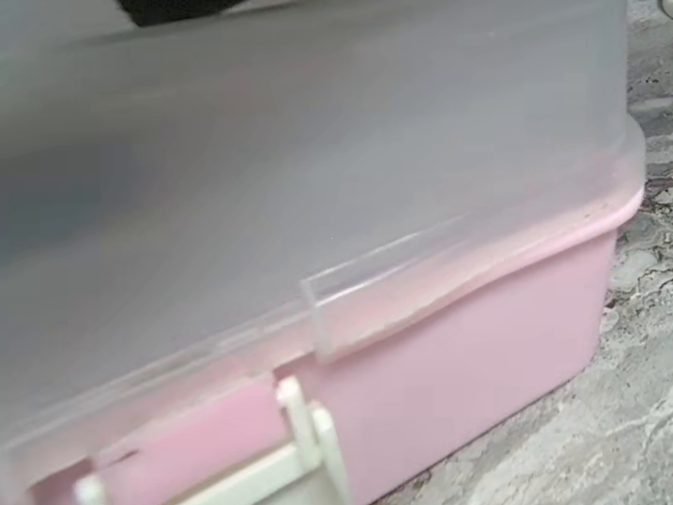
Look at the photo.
Is the point at (x=116, y=171) set back farther from the camera than the point at (x=396, y=361)? Answer: No
what depth is the point at (x=219, y=286) at
In inches, please. A rough figure will do. Answer in a sentence. Answer: Measured from the camera, the point at (x=219, y=286) is 5 inches away.
Estimate how far from the lens the point at (x=41, y=213) is. In inches, please. A rough figure will do. Answer in a sentence. Answer: In camera coordinates, the point at (x=41, y=213) has a depth of 5 inches.
